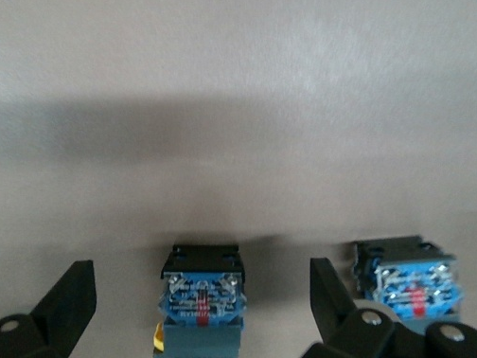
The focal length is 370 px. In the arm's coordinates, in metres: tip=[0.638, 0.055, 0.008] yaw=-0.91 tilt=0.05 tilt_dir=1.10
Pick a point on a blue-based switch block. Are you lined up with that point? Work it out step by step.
Blue-based switch block: at (202, 293)
Going straight down, the gripper lands at: (202, 265)
Offset right in the picture ≈ 0.001 m
Offset up in the picture ≈ -0.004 m
Picture right, in the arm's axes = (cos(yaw), sin(yaw)) = (cos(-0.91), sin(-0.91)) = (0.614, -0.790)
Picture up, in the arm's axes = (-sin(yaw), cos(yaw)) = (0.790, 0.614)
Move = offset right × picture right + offset up × picture up = 0.001 × (0.614, -0.790) + (-0.004) × (0.790, 0.614) = (-0.003, -0.003) m
Target = tip + move = (0.638, 0.055) + (-0.003, -0.003) = (0.635, 0.052) m
Length of the move = √((-0.003)² + (-0.003)²) = 0.004 m
Lined up (within 0.02 m)? 0.004 < 0.02, so yes
